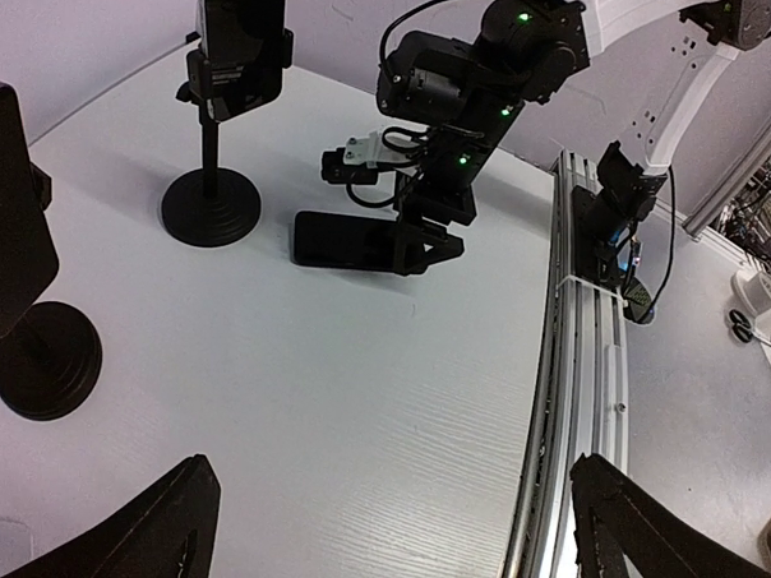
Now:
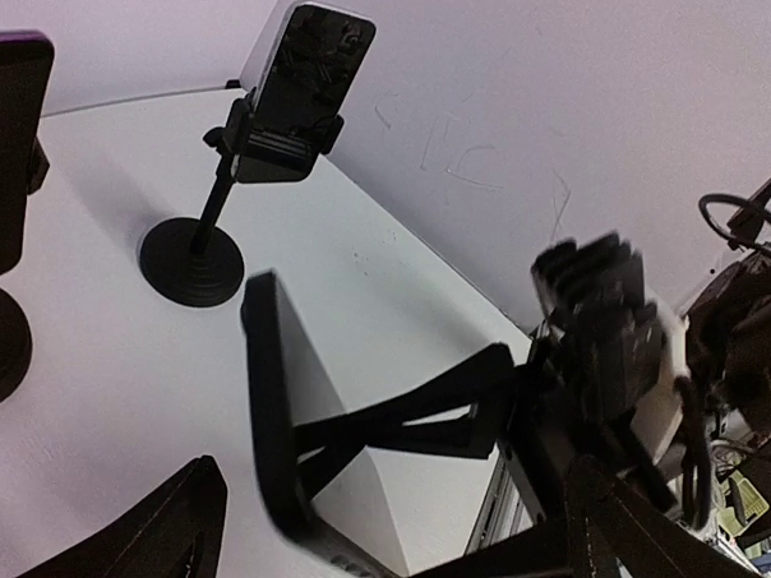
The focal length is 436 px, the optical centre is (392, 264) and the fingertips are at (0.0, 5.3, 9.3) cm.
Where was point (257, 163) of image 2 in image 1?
[229, 100]
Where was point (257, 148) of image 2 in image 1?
[223, 86]
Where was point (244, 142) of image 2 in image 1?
[209, 86]
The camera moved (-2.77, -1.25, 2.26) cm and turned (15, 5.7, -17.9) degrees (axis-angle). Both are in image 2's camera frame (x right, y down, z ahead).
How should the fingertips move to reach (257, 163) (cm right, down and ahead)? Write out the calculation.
Match in image 1: (229, 100)
Lens distortion: too large to triangulate
Depth by eye ≈ 30.7 cm
Right of the camera ≈ -10.1 cm
Down from the camera ≈ -7.5 cm
Offset = (right, down, depth) - fingertips = (-10.1, -7.5, 30.7) - (0.0, 5.3, 9.3) = (-10.1, -12.8, 21.4) cm
Between the fingers? no
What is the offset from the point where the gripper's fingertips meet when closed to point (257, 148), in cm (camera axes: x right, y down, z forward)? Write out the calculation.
Match in image 1: (223, 86)
Lens distortion: too large to triangulate
Depth by eye ≈ 29.7 cm
Right of the camera ≈ -9.8 cm
Down from the camera ≈ -8.4 cm
Offset = (right, down, depth) - fingertips = (-9.8, -8.4, 29.7) - (0.0, 5.3, 9.3) = (-9.8, -13.7, 20.4) cm
Between the fingers? no
